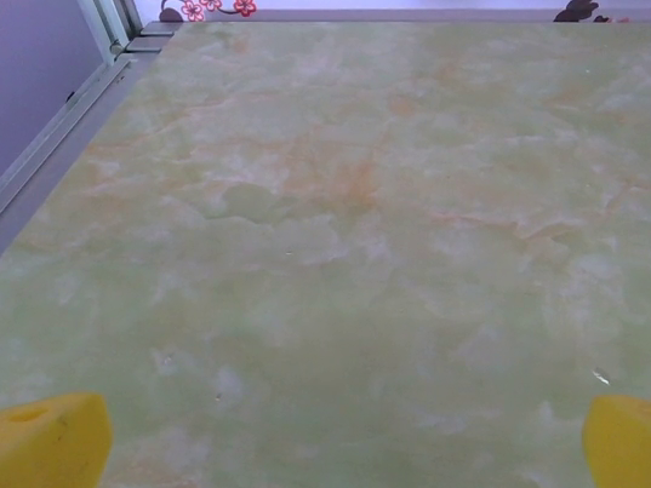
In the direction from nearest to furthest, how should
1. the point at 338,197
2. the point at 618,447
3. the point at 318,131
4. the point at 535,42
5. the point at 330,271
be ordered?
the point at 618,447, the point at 330,271, the point at 338,197, the point at 318,131, the point at 535,42

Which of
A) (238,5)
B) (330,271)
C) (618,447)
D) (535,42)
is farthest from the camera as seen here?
(238,5)

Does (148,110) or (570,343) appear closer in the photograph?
(570,343)

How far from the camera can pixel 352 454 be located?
160mm

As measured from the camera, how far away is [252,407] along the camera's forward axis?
0.572 feet

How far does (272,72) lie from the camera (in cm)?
33.7

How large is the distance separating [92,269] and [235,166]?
91mm

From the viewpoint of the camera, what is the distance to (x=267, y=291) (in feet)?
0.683

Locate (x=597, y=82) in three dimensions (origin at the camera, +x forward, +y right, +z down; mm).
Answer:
(297, 174, -103)

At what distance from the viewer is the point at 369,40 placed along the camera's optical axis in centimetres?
35.7

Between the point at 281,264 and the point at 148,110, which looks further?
the point at 148,110

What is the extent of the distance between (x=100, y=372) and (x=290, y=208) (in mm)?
111

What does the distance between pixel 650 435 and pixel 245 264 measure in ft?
0.564

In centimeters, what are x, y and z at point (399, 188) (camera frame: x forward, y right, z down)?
(24.6, 3.8, -2.9)

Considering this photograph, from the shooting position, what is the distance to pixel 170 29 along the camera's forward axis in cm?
42.6

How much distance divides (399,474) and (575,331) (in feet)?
0.292

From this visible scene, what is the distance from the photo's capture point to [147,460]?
0.165m

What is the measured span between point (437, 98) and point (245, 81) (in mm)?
132

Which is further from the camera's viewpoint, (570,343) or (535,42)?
(535,42)

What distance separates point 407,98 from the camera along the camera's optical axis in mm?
300

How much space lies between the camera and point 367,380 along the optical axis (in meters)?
0.177

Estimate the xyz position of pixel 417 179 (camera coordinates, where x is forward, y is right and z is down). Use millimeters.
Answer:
(249, 49, -34)
